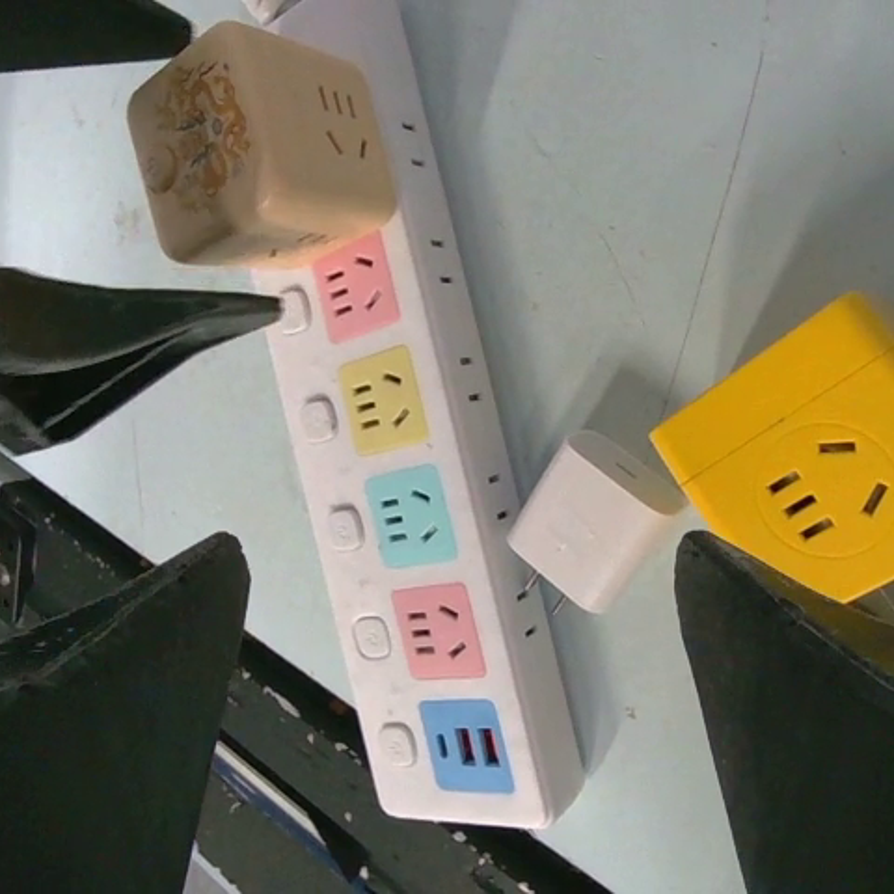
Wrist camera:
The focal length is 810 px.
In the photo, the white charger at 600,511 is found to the right of the gripper.
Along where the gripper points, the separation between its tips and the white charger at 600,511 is 2.4 in.
